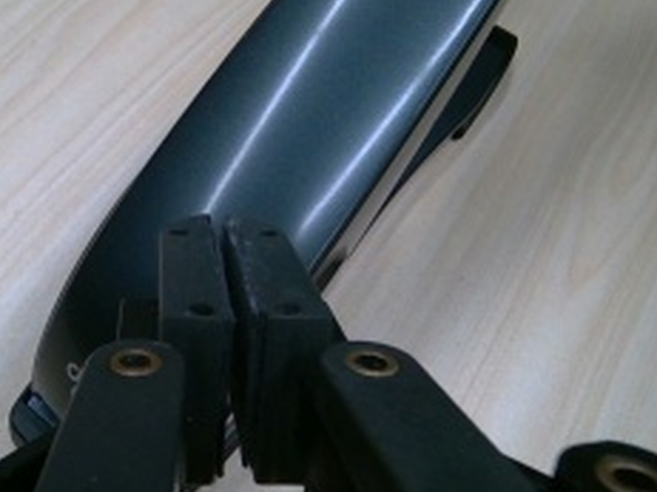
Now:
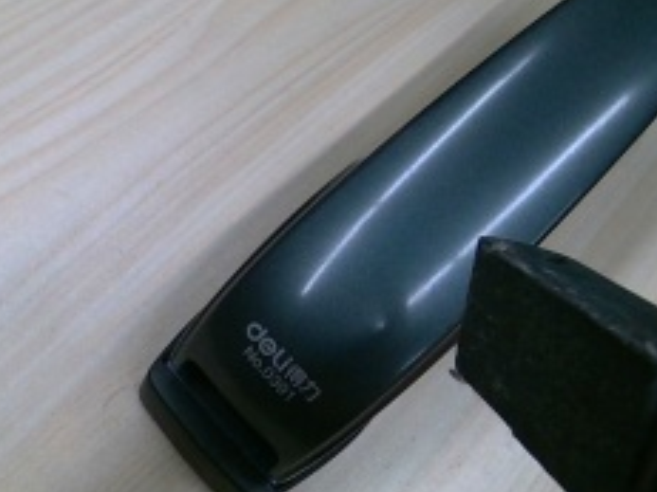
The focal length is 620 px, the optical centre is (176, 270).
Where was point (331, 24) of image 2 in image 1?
[183, 22]
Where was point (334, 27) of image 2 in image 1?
[187, 24]
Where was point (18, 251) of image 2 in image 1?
out of view
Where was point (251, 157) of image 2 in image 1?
[112, 171]
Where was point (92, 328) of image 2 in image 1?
out of view
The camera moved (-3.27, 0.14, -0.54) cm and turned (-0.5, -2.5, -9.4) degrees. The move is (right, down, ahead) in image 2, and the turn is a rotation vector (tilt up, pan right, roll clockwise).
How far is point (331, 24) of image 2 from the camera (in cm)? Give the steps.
Same point in image 1: (183, 22)
Lens distortion: small
With the camera's turn undone = (183, 22) rotated by (0.5, 2.5, 9.4) degrees = (251, 22)
Parallax in x = 251 − 331 = -80 px
Pixels from centre = 251 − 176 = 75 px
Depth = (focal length × move right − pixels from centre × move ahead) / parallax = (620 × (-3.27) − 75 × (-0.54)) / (-80) = (-2027.4 − (-40.5)) / (-80) = -1986.9 / (-80) = 24.8 cm
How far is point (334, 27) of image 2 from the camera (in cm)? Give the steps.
Same point in image 1: (187, 24)
Lens distortion: small
With the camera's turn undone = (187, 24) rotated by (0.5, 2.5, 9.4) degrees = (255, 24)
Parallax in x = 255 − 334 = -79 px
Pixels from centre = 255 − 176 = 79 px
Depth = (focal length × move right − pixels from centre × move ahead) / parallax = (620 × (-3.27) − 79 × (-0.54)) / (-79) = (-2027.4 − (-42.66)) / (-79) = -1984.74 / (-79) = 25.1 cm
